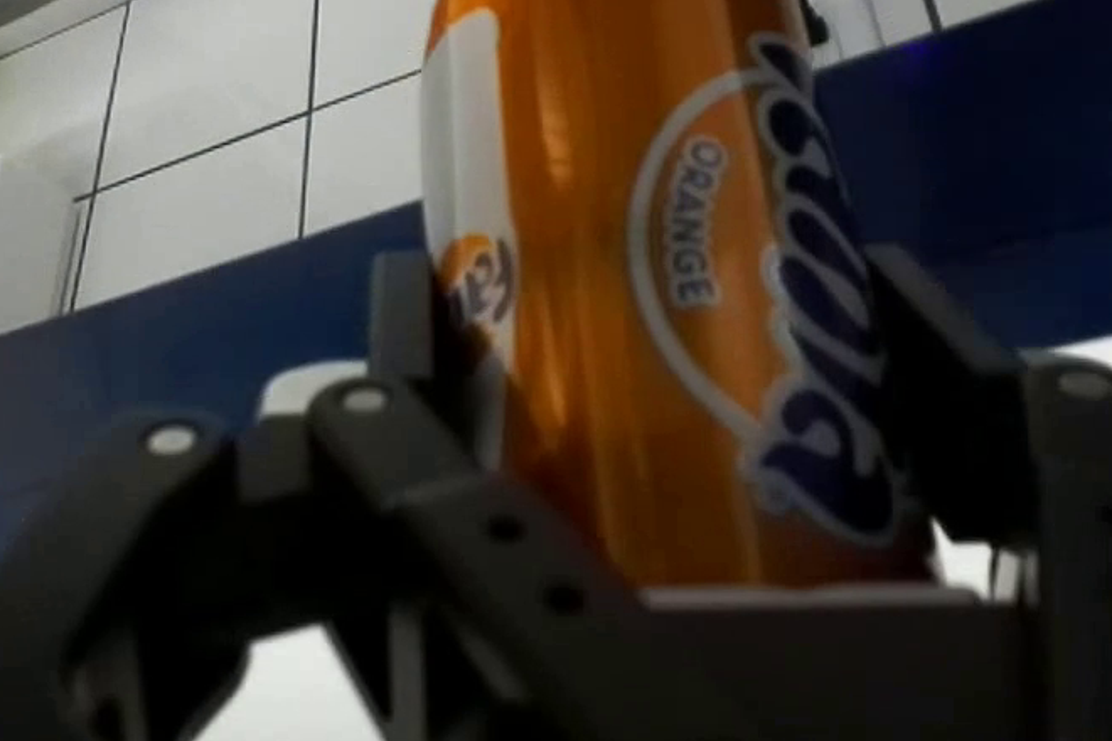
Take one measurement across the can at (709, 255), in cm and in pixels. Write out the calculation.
True size ≈ 4.9 cm
Endpoints: (453, 314), (854, 222)
Size in pixels = √((854 − 453)² + (314 − 222)²) = 411 px
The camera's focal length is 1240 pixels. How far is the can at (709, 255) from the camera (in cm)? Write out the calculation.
Depth = focal length × true size / size in pixels = 1240 × 4.9 / 411 = 14.8 cm
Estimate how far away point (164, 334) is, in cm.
31.3
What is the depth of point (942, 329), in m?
0.140
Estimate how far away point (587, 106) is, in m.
0.147
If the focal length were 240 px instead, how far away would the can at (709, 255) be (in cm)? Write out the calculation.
Depth = focal length × true size / size in pixels = 240 × 4.9 / 411 = 2.9 cm
